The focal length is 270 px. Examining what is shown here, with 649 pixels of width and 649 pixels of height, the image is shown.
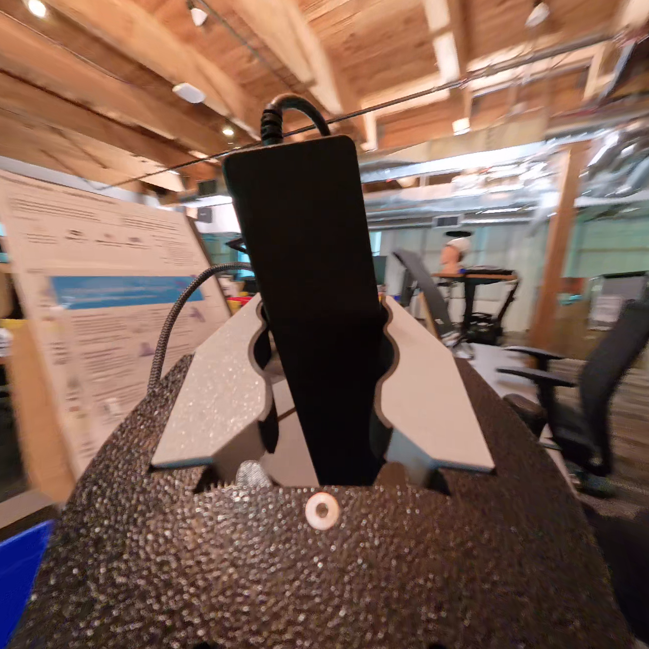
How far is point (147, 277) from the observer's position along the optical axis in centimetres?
46.1

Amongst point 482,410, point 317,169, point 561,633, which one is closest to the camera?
point 561,633

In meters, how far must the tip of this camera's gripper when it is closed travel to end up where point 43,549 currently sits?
0.37

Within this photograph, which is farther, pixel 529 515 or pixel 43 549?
pixel 43 549

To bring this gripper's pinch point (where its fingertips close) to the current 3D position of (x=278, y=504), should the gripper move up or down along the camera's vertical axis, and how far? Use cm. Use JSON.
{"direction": "down", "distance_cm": 4.8}

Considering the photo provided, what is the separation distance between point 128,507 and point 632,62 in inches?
183.51

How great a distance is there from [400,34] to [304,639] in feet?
12.80

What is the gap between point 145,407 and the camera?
0.07m

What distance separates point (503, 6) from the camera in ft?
7.59

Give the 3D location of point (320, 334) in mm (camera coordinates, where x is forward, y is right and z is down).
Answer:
(112, -1, 4)

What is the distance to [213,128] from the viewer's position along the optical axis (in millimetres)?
4436

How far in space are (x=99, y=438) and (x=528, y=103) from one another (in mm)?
4815

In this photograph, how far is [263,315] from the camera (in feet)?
0.38

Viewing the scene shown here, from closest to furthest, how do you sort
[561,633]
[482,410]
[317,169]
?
[561,633] → [482,410] → [317,169]

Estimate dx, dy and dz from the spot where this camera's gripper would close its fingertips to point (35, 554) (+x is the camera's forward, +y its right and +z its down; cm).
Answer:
(10.4, -27.3, 23.1)

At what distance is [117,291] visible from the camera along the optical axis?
1.370ft

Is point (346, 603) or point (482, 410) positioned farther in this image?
point (482, 410)

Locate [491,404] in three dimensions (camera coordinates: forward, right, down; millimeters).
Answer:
(76, 47, 22)

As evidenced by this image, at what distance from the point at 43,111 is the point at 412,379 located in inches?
238.03

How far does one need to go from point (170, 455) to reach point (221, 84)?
14.510 feet

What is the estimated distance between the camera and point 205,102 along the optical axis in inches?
124.53

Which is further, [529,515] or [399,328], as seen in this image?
[399,328]

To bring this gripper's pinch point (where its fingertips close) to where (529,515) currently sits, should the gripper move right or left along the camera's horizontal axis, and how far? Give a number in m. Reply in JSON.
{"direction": "right", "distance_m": 0.040}

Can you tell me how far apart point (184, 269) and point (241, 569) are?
0.57m

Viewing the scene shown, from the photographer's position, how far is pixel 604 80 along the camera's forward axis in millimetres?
2576

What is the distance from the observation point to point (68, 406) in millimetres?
329

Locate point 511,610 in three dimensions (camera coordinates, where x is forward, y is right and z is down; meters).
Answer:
(0.039, 0.027, 0.041)
